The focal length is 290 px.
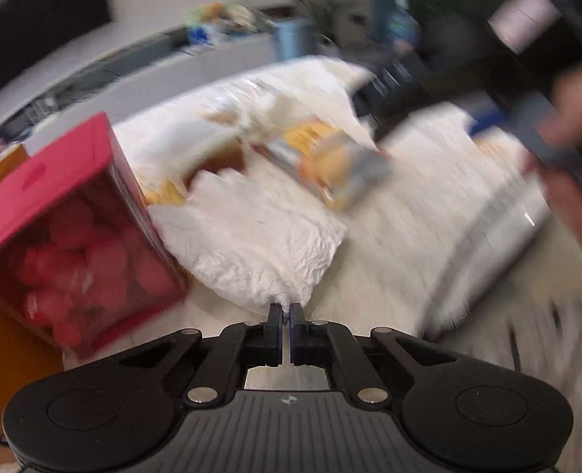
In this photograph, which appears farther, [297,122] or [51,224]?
[297,122]

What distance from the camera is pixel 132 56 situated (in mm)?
1311

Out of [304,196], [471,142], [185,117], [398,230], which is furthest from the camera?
[185,117]

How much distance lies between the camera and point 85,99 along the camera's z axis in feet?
3.894

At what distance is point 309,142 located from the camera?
0.882 feet

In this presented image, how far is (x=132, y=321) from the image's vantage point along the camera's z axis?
0.185 m

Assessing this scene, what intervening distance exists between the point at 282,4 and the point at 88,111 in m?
1.414

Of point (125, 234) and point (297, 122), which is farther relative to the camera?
point (297, 122)

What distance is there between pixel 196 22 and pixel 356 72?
58.16 inches

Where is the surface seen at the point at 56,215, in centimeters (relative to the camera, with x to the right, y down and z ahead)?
(-11.7, -1.1, 11.1)

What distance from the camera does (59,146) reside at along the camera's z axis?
14.8cm

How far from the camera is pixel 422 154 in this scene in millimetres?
286

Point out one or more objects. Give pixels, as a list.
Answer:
- crinkled white tissue [256,246]

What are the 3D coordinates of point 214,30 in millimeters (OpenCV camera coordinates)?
(-451, -1216, 1366)

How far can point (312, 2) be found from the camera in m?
1.560

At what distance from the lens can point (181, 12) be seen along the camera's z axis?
126.8cm

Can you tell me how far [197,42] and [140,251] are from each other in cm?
182.3

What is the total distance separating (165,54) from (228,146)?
5.576 feet
